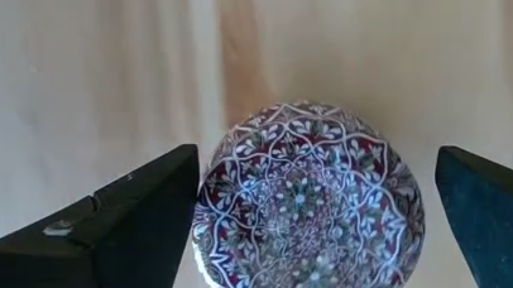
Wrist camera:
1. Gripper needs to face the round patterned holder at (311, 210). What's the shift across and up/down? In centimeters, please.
0.3 centimeters left, 0.4 centimeters down.
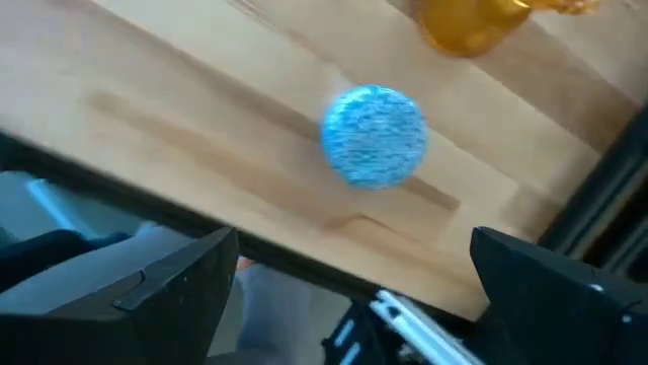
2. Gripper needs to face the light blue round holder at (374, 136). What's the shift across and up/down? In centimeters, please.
1.4 centimeters right, 1.4 centimeters up.
